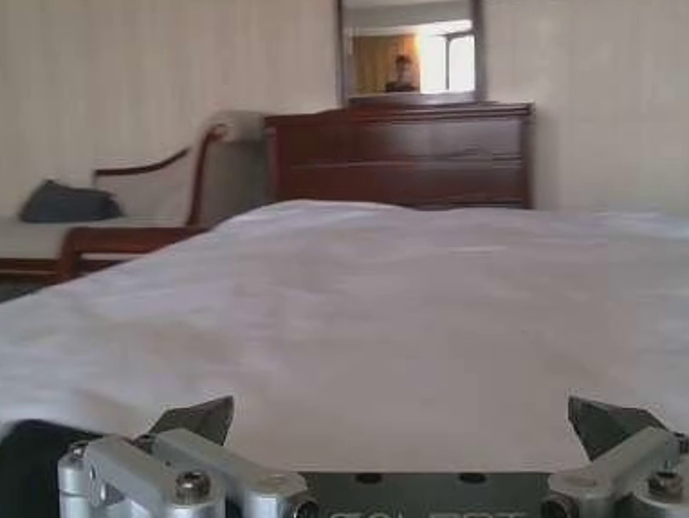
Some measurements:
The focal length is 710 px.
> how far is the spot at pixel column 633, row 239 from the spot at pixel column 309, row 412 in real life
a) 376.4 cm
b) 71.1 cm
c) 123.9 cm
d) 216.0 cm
b) 71.1 cm
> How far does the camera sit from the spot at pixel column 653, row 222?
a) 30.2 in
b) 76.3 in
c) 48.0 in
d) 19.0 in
c) 48.0 in
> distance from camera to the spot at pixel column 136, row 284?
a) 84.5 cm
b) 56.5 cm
a) 84.5 cm
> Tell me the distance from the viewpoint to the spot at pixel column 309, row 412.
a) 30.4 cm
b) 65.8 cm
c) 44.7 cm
c) 44.7 cm
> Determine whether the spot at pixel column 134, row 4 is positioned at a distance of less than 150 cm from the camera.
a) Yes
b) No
b) No
